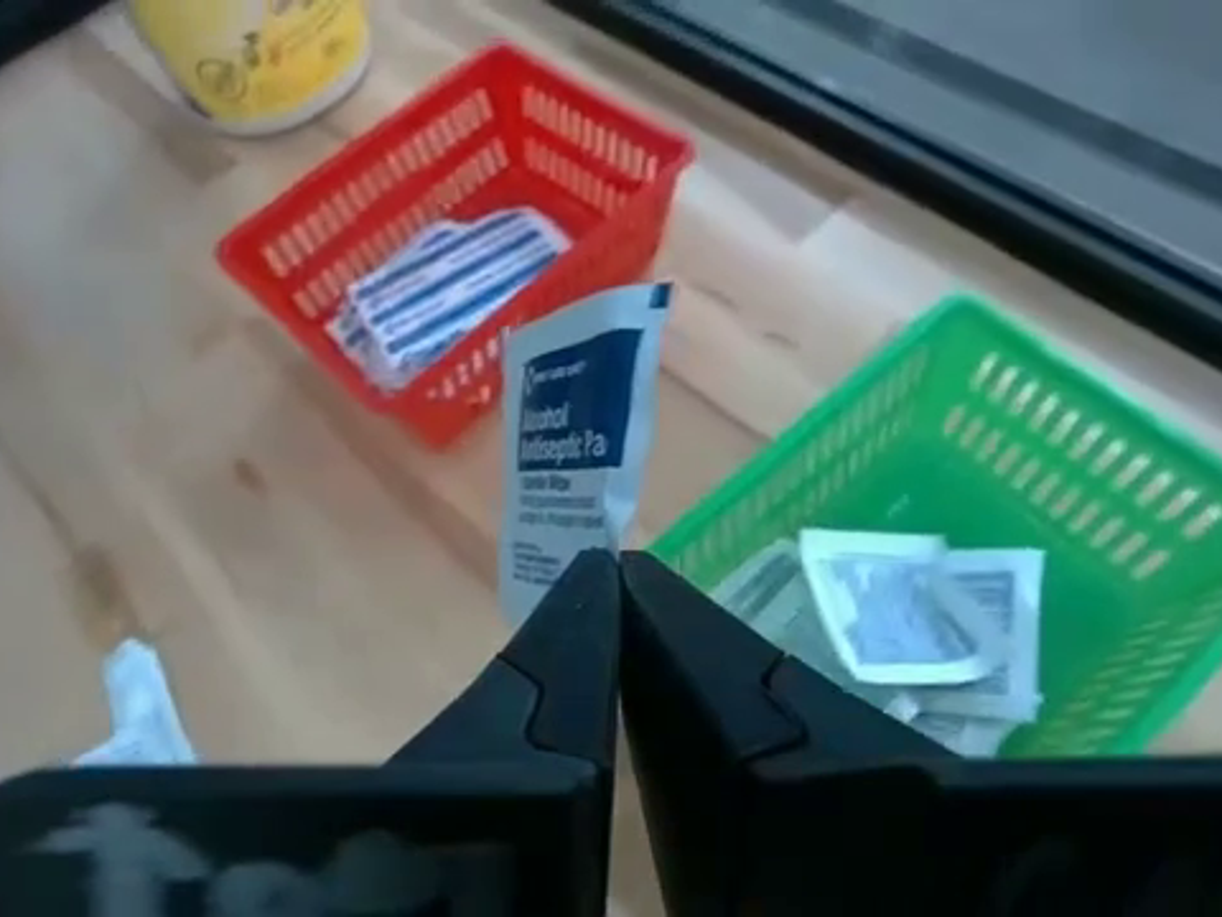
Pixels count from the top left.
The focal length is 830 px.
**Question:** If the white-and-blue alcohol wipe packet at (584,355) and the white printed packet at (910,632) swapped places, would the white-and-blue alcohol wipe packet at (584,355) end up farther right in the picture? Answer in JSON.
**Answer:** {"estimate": "yes"}

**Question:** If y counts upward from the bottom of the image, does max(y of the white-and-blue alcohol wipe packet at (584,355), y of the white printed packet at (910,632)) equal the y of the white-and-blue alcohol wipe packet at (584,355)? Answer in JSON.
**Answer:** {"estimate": "yes"}

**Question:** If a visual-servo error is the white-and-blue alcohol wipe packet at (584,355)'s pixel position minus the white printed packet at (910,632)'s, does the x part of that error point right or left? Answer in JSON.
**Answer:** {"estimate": "left"}

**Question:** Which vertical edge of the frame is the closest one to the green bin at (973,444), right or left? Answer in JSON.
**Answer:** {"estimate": "right"}

